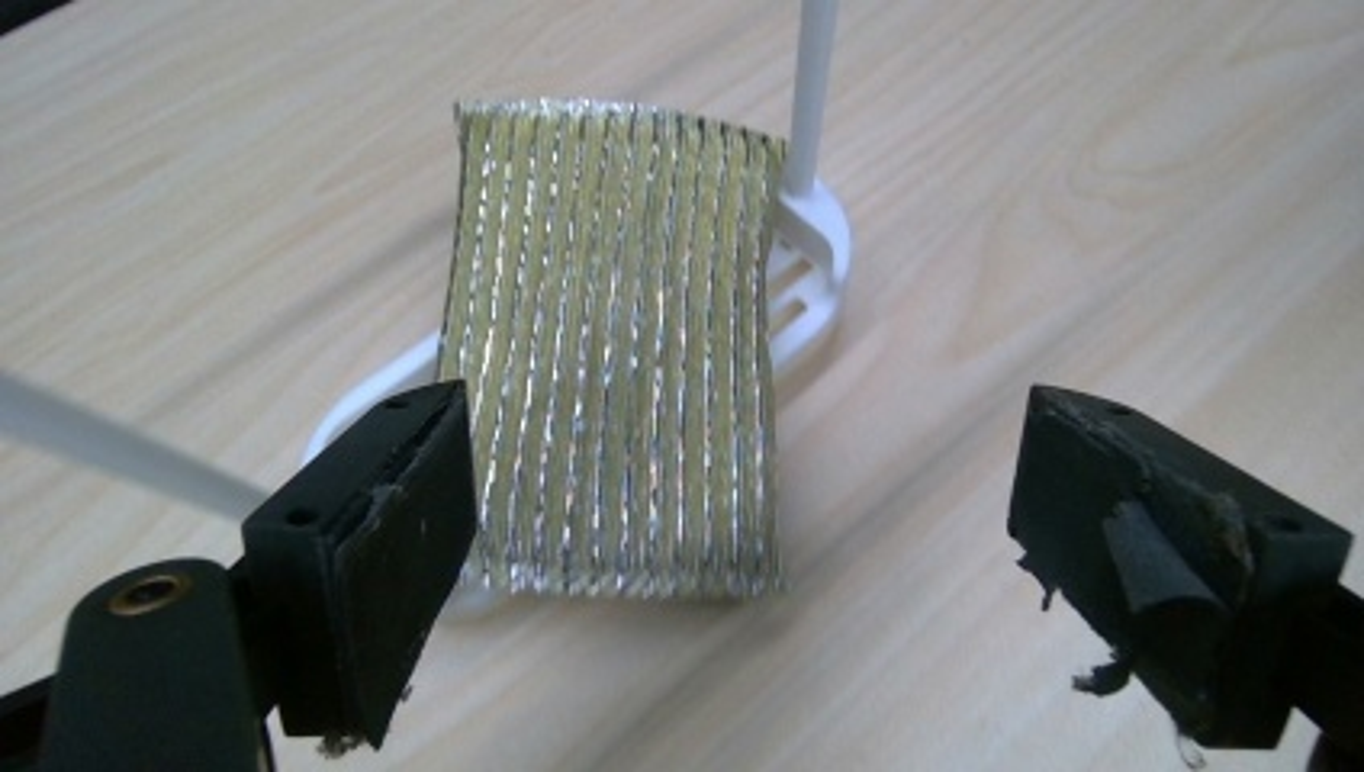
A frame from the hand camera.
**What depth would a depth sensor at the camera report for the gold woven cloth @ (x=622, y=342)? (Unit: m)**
approximately 0.171 metres

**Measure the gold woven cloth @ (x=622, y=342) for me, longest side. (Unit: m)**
approximately 0.121 metres

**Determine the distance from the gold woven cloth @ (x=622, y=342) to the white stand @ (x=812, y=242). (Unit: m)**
approximately 0.065 metres

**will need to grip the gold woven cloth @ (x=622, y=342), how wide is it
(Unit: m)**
approximately 0.080 metres

